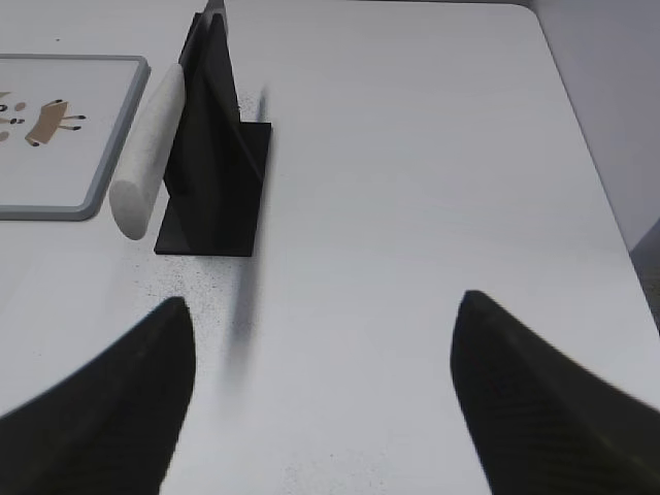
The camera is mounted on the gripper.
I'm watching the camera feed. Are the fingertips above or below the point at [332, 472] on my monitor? Above
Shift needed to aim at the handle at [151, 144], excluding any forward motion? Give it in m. Left: 0.090 m, up: 0.002 m
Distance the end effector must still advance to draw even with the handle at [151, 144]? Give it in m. 0.167 m
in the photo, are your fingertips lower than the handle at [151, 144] Yes
